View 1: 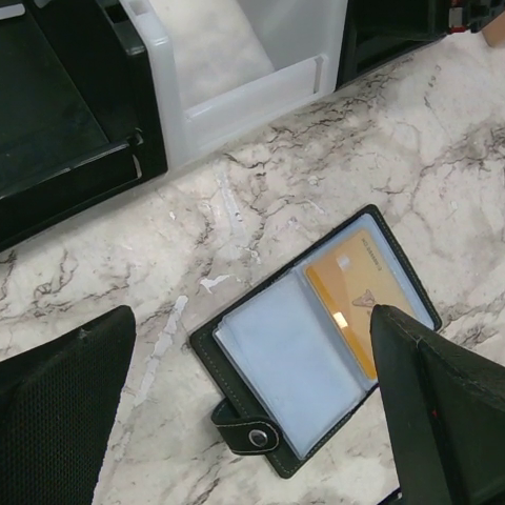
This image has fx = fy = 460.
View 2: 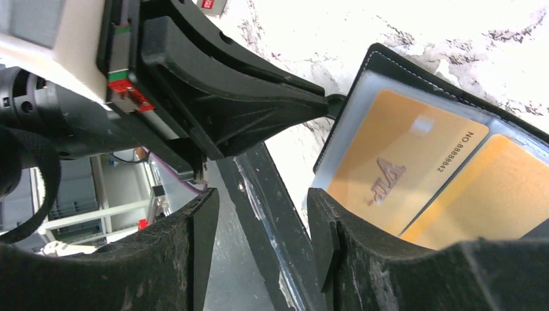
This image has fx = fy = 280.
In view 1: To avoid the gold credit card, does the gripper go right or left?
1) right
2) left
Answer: 2
